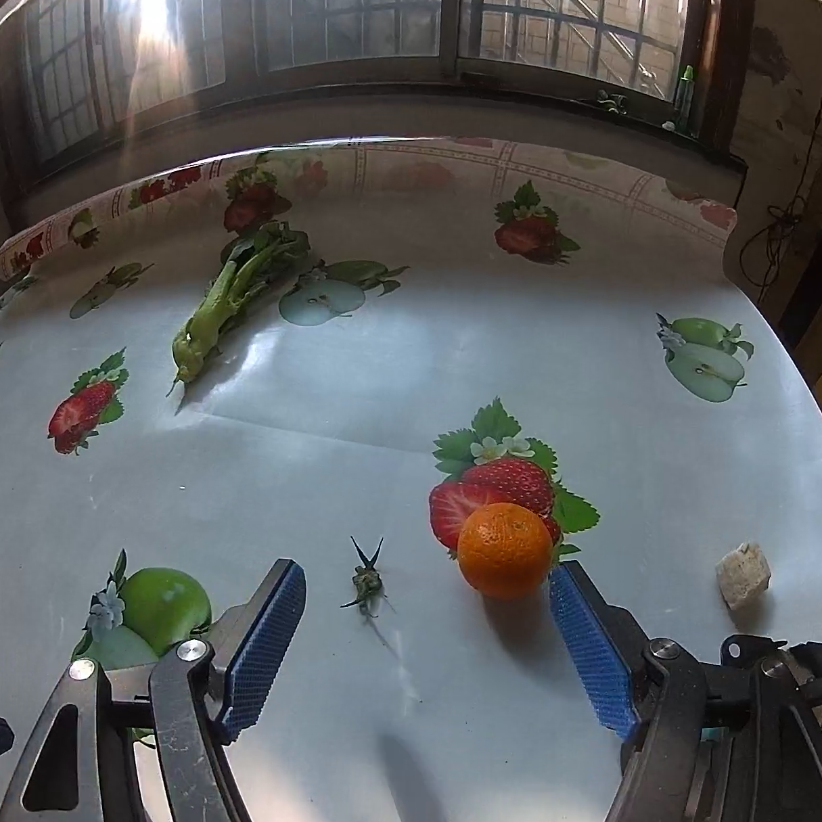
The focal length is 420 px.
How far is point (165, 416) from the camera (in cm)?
20.2
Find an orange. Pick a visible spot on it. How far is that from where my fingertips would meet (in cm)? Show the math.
Where the fingertips would meet: at (429, 571), depth ≈ 12.9 cm
Orange: at (503, 547), depth ≈ 13.5 cm
Forward = object depth − fingertip depth = 13.5 − 12.9 = 0.6 cm
Right of the fingertips ≈ 2.5 cm
Down from the fingertips ≈ -0.6 cm
Straight-line distance = √(forward² + right² + down²) = √(0.6² + 2.5² + (-0.6)²) = 2.6 cm
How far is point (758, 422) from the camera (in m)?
0.194
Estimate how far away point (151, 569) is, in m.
0.150
